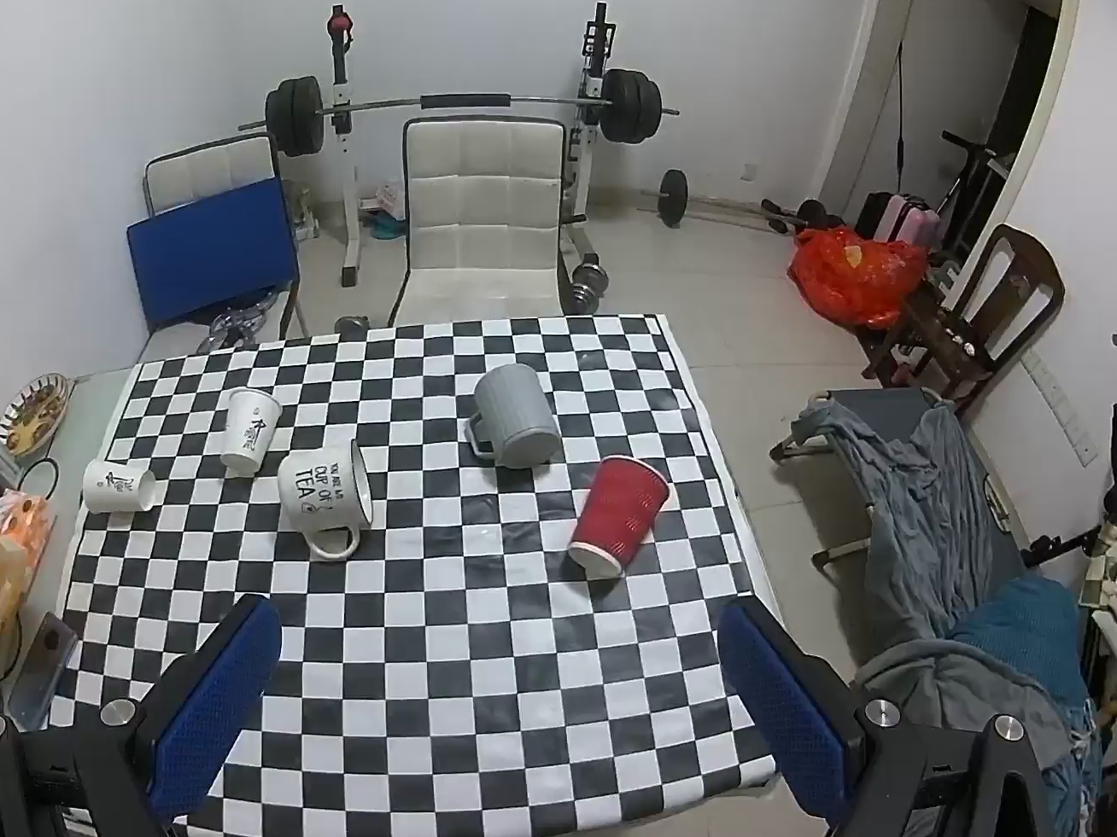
Query: I want to know how far the red paper cup at x=628, y=495 is from the grey mug at x=513, y=429. Answer in centimetres. Round it.
Result: 15 cm
Query: Along its longest axis, how long is the red paper cup in centimetres? Round it.
Result: 13 cm
Query: How wide is the red paper cup where the fingers would close on it in centimetres? Round it.
Result: 7 cm
